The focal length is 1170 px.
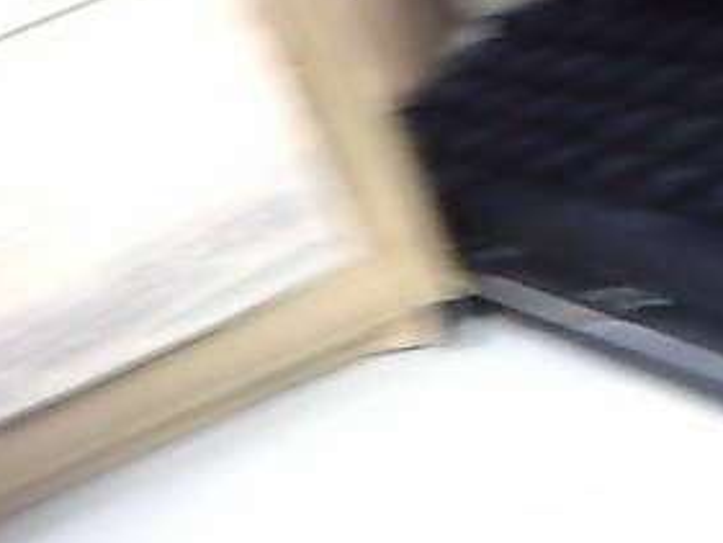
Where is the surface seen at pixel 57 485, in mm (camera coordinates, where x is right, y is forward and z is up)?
(-76, 308, -54)

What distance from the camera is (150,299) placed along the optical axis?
0.31m

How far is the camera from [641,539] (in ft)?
0.71

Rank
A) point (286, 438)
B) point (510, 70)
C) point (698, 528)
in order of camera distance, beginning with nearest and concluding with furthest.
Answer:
point (698, 528) → point (286, 438) → point (510, 70)

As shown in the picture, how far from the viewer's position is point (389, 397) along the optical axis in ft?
0.93

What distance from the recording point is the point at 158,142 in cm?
30.1

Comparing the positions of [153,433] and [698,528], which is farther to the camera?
[153,433]

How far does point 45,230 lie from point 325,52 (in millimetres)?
82

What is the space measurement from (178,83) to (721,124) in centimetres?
13.2

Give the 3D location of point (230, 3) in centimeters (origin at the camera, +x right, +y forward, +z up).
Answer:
(-3.1, 29.6, 6.4)

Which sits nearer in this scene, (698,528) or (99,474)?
(698,528)

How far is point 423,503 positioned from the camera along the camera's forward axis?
9.80 inches

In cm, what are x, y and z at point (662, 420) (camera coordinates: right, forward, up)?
(6.3, 23.8, -3.1)

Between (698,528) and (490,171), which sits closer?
(698,528)

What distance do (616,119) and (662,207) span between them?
0.03 meters

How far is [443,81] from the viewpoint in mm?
328

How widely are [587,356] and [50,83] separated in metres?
0.14

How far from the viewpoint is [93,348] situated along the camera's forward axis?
31.1 cm

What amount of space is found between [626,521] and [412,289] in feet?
0.36

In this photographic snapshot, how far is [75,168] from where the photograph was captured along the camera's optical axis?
30.2 cm

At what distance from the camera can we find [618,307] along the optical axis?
270 millimetres

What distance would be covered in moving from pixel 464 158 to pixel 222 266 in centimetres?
6.8

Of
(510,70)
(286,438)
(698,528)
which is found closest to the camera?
(698,528)
